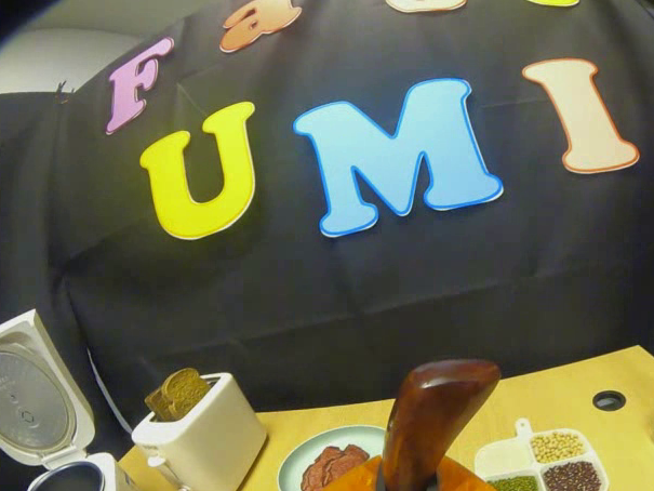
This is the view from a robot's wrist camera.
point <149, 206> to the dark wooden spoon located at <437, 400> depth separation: 69.2 centimetres
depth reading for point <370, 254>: 67.4 centimetres
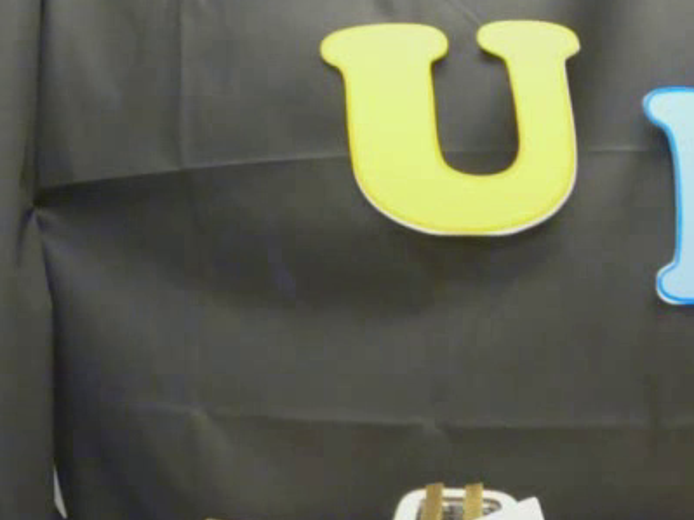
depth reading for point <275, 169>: 75.6 centimetres
